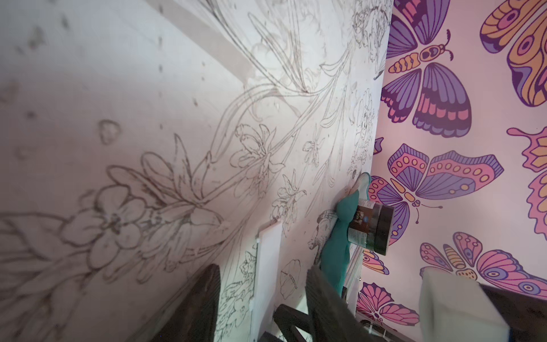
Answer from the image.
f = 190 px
gripper tip distance to the teal rubber glove:
17 centimetres
